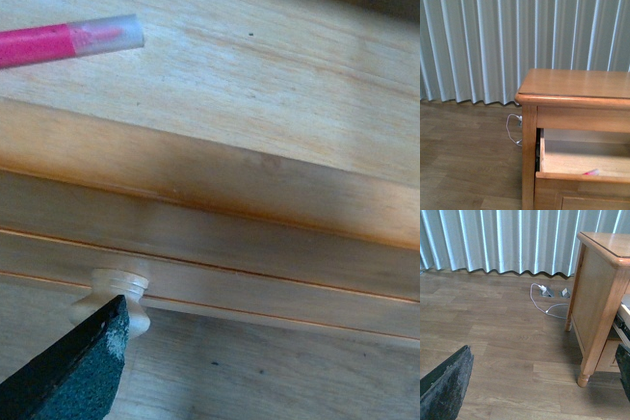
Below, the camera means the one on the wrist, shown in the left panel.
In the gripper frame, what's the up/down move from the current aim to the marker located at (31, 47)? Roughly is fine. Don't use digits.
Two inches up.
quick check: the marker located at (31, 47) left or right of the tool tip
Left.
